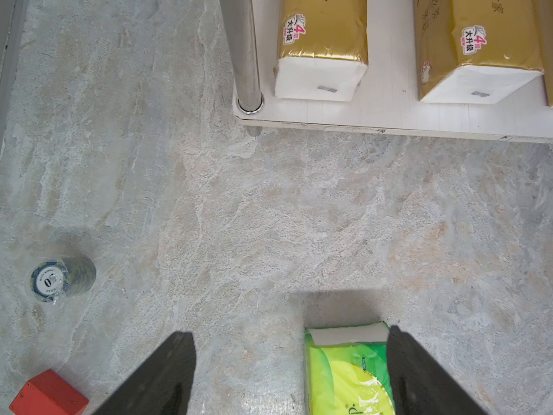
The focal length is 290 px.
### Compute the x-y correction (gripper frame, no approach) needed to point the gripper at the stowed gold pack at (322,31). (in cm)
2.5 cm to the right; 8.3 cm up

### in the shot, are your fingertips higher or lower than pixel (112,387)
higher

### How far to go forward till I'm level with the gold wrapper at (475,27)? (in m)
approximately 0.220 m

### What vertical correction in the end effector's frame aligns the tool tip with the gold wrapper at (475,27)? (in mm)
86 mm up

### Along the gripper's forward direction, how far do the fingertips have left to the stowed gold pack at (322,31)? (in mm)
approximately 208 mm

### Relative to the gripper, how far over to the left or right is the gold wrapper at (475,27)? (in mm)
162 mm to the right

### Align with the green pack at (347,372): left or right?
right

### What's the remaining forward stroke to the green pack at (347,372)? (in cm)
approximately 9.9 cm

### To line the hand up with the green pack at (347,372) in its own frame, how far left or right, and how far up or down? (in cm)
5.1 cm to the right; 18.1 cm down

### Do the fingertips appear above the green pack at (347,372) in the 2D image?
yes

